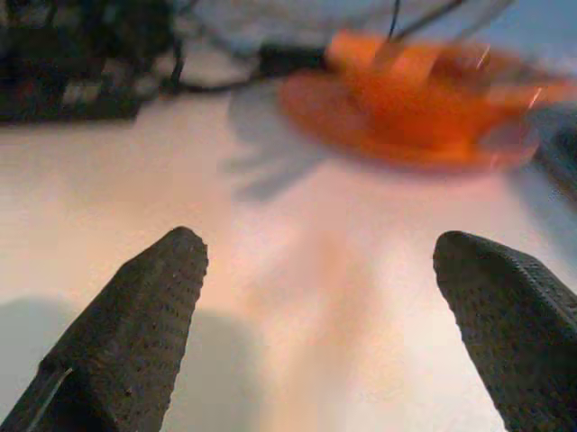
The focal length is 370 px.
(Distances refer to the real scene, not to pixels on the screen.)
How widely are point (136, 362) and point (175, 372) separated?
0.018 metres

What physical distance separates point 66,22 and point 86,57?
2.5cm

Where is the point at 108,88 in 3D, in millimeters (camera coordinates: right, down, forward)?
(-144, -102, 290)

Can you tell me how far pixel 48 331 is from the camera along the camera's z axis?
0.136m

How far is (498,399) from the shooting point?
2.87 inches

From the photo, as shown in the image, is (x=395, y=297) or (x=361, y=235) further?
(x=361, y=235)

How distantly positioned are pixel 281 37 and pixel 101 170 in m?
0.337

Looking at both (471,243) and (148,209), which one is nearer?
(471,243)

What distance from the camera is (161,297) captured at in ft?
0.243

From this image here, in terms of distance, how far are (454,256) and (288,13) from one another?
46.2cm

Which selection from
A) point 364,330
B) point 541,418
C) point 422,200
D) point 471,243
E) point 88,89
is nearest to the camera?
point 541,418

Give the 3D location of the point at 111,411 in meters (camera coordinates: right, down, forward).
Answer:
(-0.028, 0.031, 0.057)

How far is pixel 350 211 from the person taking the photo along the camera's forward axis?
21.3 cm

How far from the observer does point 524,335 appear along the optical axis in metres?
0.065

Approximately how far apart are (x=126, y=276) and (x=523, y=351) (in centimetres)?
7.7

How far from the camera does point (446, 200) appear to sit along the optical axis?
231mm

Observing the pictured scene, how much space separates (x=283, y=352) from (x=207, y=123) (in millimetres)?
226

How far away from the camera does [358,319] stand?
149 millimetres

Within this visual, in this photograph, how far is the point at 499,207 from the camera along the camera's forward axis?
229 mm

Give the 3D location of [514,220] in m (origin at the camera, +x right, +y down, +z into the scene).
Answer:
(0.135, 0.003, 0.217)

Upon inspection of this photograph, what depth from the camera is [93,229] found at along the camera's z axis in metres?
0.188

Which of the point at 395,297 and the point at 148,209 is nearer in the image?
the point at 395,297

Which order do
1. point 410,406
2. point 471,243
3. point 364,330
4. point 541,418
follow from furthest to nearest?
point 364,330
point 410,406
point 471,243
point 541,418
